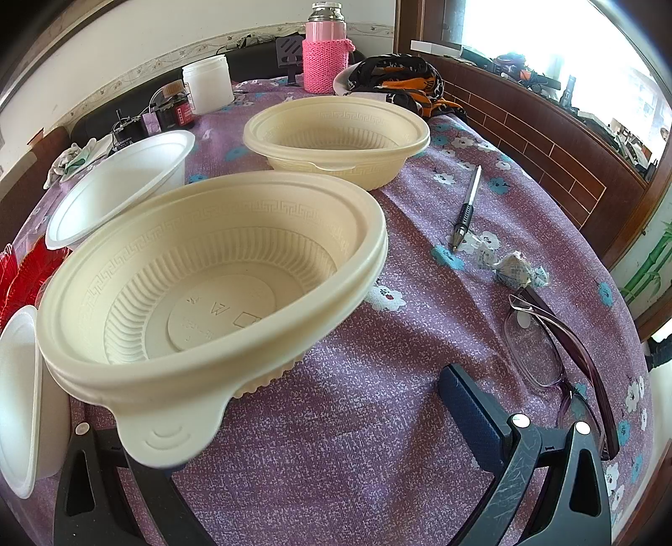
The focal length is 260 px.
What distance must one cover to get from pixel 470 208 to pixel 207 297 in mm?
192

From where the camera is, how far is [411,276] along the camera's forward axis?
0.142m

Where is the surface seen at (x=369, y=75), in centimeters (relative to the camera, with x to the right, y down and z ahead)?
(5.1, -29.2, 25.9)

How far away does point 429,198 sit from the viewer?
0.611ft

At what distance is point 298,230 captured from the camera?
132 millimetres

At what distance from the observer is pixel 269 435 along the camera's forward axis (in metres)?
0.096

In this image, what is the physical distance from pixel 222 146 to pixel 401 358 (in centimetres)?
27.4

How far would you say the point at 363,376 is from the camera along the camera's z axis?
4.38 inches

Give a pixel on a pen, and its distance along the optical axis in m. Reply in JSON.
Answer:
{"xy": [466, 209], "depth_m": 0.172}

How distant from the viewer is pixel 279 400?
0.346 ft

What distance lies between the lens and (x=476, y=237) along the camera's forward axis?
159 millimetres

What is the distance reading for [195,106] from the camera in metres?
0.326

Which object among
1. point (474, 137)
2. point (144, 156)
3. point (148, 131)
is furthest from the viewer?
point (148, 131)

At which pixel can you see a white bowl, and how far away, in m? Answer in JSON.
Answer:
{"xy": [122, 189], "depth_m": 0.177}

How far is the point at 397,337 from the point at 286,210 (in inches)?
3.40

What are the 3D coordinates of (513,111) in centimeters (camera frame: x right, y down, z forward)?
(59.7, -58.7, 52.9)

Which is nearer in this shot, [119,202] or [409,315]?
[409,315]

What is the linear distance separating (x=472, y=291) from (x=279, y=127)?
207 millimetres

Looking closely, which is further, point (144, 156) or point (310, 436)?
point (144, 156)
